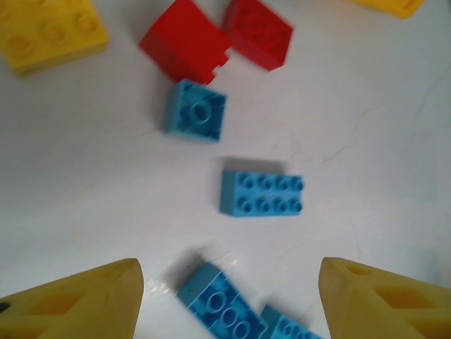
Q: Sideways, where's the blue square lego at [194, 114] compared to the fingertips?
A: Estimate: 2.2 cm left.
Q: Which way, and how far, should the hand shift sideways to be centered on the yellow lego at [44, 33]?
A: That's 8.7 cm left.
Q: find the forward offset of the blue square lego at [194, 114] from the fingertips along the gripper's axis
A: That'd be 10.0 cm.
